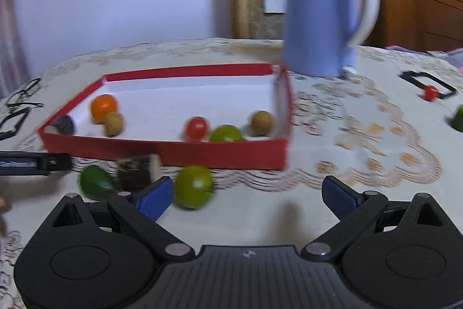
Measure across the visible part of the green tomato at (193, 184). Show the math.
Actual size ≈ 3.3 cm
Opposite edges: (193, 165), (193, 209)
Apparent size = 209 − 165 = 44 px
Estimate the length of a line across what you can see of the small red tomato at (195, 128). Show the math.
Actual size ≈ 2.4 cm
Opposite edges: (185, 128), (208, 128)
Apparent size = 208 − 185 = 23 px
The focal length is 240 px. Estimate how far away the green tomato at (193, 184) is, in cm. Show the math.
Depth = focal length × actual size ÷ apparent size = 240 × 3.3 ÷ 44 = 18.0 cm
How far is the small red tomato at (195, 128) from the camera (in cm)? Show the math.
Depth = focal length × actual size ÷ apparent size = 240 × 2.4 ÷ 23 = 25.0 cm
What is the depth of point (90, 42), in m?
0.917
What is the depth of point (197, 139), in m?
0.246
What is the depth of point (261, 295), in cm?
4.1
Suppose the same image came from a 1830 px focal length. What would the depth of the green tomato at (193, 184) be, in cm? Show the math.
Depth = focal length × actual size ÷ apparent size = 1830 × 3.3 ÷ 44 = 137.2 cm
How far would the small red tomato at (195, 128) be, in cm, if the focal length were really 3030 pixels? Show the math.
Depth = focal length × actual size ÷ apparent size = 3030 × 2.4 ÷ 23 = 316.2 cm
